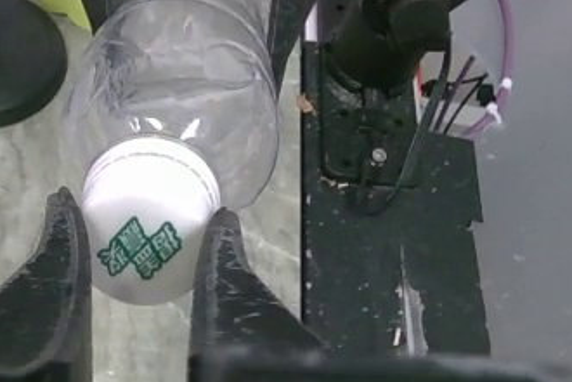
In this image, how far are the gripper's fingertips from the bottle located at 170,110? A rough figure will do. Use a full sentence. Measured from the fingertips, the bottle located at 170,110 is 0.03 metres away.
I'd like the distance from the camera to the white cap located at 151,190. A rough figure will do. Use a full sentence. The white cap located at 151,190 has a depth from the camera of 0.14 metres.
